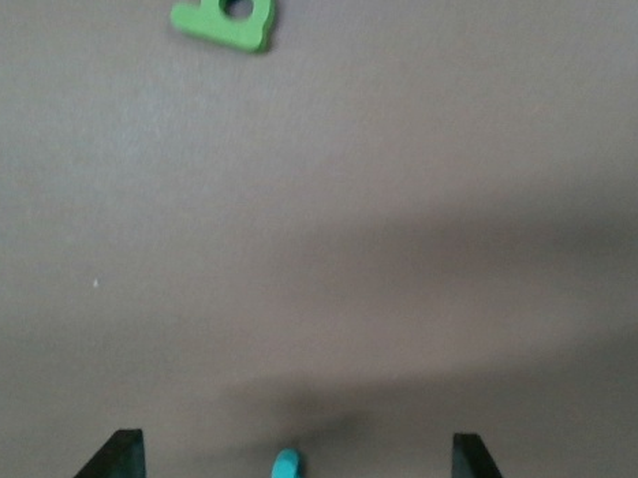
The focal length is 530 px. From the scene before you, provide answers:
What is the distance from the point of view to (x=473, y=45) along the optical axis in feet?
0.592

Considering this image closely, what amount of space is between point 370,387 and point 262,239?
0.227 ft

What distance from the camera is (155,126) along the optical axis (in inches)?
7.77

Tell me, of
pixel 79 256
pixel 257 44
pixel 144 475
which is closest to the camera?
pixel 144 475

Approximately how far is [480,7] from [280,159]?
0.282 feet

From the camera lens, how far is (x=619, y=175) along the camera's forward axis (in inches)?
7.05

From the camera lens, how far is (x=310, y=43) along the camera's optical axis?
0.614ft

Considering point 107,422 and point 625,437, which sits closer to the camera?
point 625,437

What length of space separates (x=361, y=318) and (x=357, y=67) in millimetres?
90

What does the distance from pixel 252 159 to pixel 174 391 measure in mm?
96

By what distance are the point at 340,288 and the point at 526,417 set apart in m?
0.085

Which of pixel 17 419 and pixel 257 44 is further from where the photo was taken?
pixel 17 419

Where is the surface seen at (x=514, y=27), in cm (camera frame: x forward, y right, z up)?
(17.8, 6.6, 7.2)

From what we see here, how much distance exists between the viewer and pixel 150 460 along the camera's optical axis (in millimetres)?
214

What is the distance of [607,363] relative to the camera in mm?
187

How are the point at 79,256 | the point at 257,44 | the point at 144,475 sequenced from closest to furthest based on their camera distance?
the point at 144,475, the point at 257,44, the point at 79,256

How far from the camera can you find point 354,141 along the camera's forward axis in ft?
0.621

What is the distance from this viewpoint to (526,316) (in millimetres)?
189

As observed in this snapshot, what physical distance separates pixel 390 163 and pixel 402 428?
0.330 ft

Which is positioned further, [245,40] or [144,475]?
[245,40]

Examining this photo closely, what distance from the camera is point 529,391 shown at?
192 millimetres

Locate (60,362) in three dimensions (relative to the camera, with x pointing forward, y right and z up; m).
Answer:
(0.213, -0.103, -0.050)

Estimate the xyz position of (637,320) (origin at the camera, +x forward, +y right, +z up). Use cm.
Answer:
(18.4, 11.4, -2.9)
